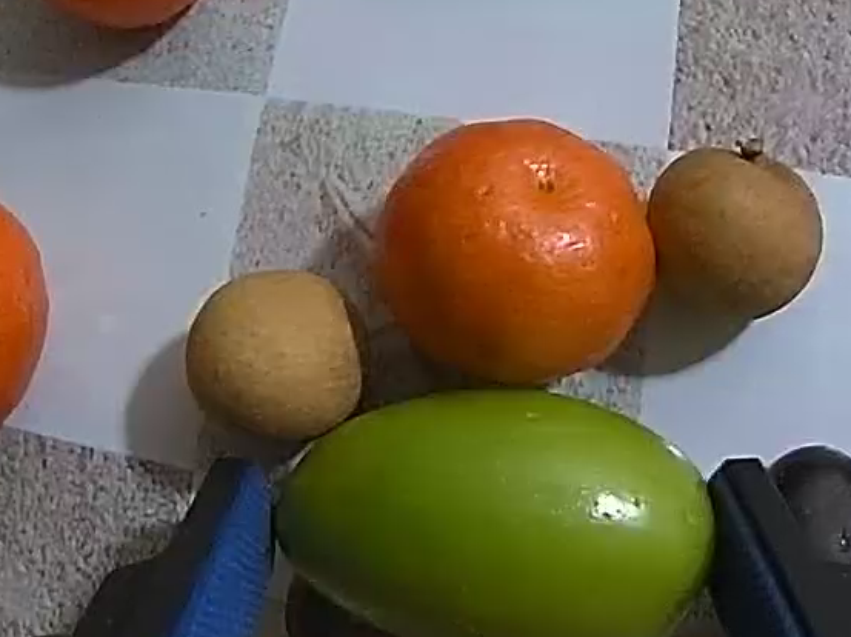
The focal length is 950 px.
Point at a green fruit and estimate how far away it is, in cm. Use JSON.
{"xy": [522, 530], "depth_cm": 10.6}
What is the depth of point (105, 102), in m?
0.156
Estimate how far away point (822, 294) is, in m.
0.145
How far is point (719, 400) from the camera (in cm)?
14.2
